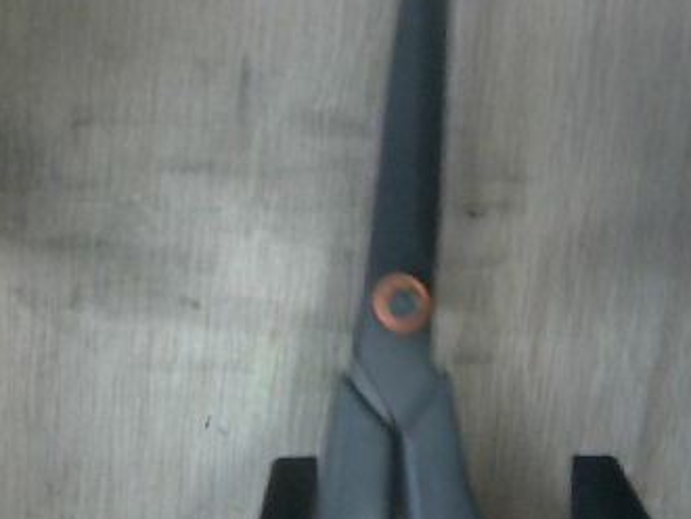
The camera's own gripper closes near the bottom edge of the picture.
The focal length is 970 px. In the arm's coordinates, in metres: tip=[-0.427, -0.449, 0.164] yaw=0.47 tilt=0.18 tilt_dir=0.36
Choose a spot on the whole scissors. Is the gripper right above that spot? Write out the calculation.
Whole scissors: at (392, 415)
Where the gripper would land: (429, 489)
Error right in the image ≈ -0.004 m
Error up in the image ≈ 0.011 m
Image right, in the arm's axes = (cos(yaw), sin(yaw)) = (cos(0.47), sin(0.47)) = (0.892, 0.453)
Image up, in the arm's axes = (-sin(yaw), cos(yaw)) = (-0.453, 0.892)
Move = error right * image right + error up * image up = -0.004 * (0.892, 0.453) + 0.011 * (-0.453, 0.892) = (-0.009, 0.008) m
Goal = tip + move = (-0.427, -0.449) + (-0.009, 0.008) = (-0.436, -0.441) m
Distance to move = sqrt((-0.009)^2 + 0.008^2) = 0.012 m
Lined up (within 0.02 m)? 0.012 < 0.02, so yes
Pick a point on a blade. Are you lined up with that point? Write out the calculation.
Blade: at (407, 206)
Where the gripper would land: (429, 489)
Error right in the image ≈ 0.004 m
Error up in the image ≈ 0.045 m
Image right, in the arm's axes = (cos(yaw), sin(yaw)) = (cos(0.47), sin(0.47)) = (0.892, 0.453)
Image up, in the arm's axes = (-sin(yaw), cos(yaw)) = (-0.453, 0.892)
Move = error right * image right + error up * image up = 0.004 * (0.892, 0.453) + 0.045 * (-0.453, 0.892) = (-0.017, 0.042) m
Goal = tip + move = (-0.427, -0.449) + (-0.017, 0.042) = (-0.444, -0.407) m
Distance to move = sqrt((-0.017)^2 + 0.042^2) = 0.045 m
Lined up (within 0.02 m)? 0.045 >= 0.02, so no
